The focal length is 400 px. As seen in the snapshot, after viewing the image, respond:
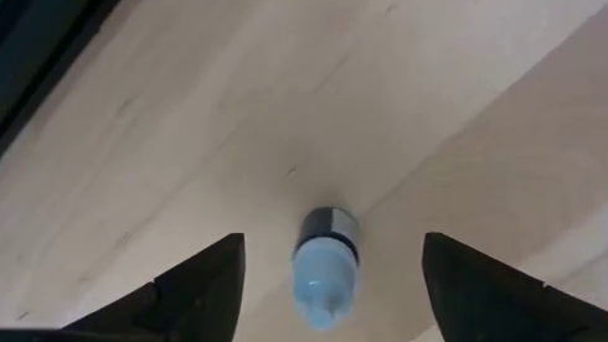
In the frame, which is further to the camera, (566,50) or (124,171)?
(124,171)

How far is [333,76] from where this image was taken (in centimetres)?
12.7

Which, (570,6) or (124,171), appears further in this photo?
(124,171)

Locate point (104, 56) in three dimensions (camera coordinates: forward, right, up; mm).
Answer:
(133, -66, 38)

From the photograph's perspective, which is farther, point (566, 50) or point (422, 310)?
point (422, 310)

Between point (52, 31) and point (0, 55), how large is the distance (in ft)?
0.057

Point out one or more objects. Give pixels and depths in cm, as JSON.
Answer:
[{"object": "small pale bottle", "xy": [324, 269], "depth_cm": 10.2}]

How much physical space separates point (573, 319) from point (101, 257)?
0.492ft

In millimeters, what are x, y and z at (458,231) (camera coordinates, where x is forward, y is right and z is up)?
(134, 52, -20)

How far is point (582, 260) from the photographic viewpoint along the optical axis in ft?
0.431

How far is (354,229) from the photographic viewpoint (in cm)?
13.2

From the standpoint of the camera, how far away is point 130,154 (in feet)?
0.460

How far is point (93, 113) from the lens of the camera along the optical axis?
0.452ft

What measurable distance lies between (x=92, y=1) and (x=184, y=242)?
0.277 ft

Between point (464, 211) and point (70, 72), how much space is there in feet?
0.460

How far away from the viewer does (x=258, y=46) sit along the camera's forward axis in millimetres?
127

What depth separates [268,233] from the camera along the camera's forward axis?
14.1 cm

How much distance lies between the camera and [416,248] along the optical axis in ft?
0.449
